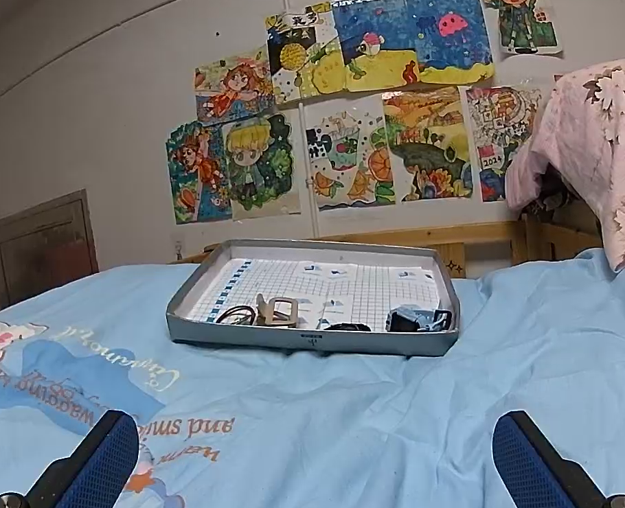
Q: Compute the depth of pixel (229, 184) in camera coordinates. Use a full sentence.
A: From where the picture was taken, pixel (229, 184) is about 146.5 cm away.
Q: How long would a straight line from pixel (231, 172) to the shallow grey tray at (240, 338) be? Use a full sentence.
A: The distance separating pixel (231, 172) and the shallow grey tray at (240, 338) is roughly 108.1 cm.
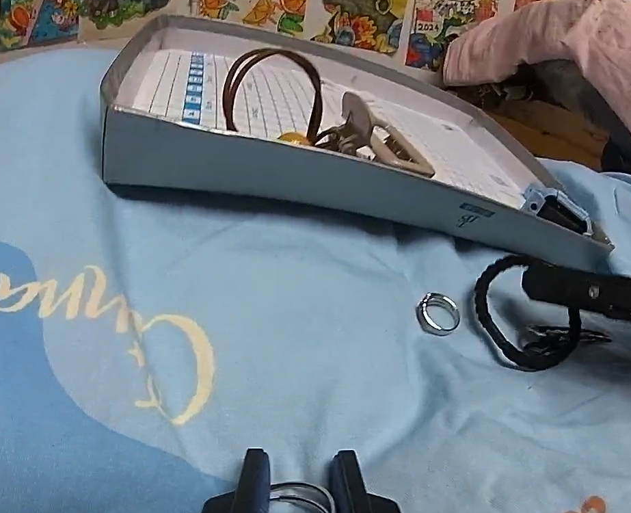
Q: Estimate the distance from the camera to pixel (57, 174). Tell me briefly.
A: The range from the camera to pixel (57, 174) is 16.2 cm.
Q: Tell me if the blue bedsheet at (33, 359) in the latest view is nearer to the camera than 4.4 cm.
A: No.
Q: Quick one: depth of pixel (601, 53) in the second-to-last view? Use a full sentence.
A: Judging by eye, pixel (601, 53) in the second-to-last view is 105.6 cm from the camera.
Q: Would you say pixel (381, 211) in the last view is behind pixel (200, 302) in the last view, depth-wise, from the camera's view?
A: Yes.
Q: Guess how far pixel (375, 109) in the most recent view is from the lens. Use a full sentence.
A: Pixel (375, 109) in the most recent view sits 36.5 cm from the camera.
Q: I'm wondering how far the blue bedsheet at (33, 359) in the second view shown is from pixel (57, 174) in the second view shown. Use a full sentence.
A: distance from pixel (57, 174) in the second view shown to the blue bedsheet at (33, 359) in the second view shown is roughly 10.1 cm
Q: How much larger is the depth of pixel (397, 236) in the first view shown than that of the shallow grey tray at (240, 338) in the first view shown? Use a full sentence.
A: From the viewpoint, pixel (397, 236) in the first view shown is farther than the shallow grey tray at (240, 338) in the first view shown by approximately 83.5 cm.
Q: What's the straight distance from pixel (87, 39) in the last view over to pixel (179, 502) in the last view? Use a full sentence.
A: A straight line from pixel (87, 39) in the last view to pixel (179, 502) in the last view would be 114.0 cm long.
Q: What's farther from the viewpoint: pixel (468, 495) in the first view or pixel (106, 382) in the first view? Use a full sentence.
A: Checking pixel (468, 495) in the first view against pixel (106, 382) in the first view, the farther from the camera turns out to be pixel (106, 382) in the first view.
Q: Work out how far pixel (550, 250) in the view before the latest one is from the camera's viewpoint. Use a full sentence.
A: The z-distance from the camera to pixel (550, 250) in the view before the latest one is 108.8 cm.
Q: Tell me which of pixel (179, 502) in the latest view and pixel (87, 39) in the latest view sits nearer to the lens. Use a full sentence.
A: Of the two, pixel (179, 502) in the latest view and pixel (87, 39) in the latest view, the one nearest the camera is pixel (179, 502) in the latest view.
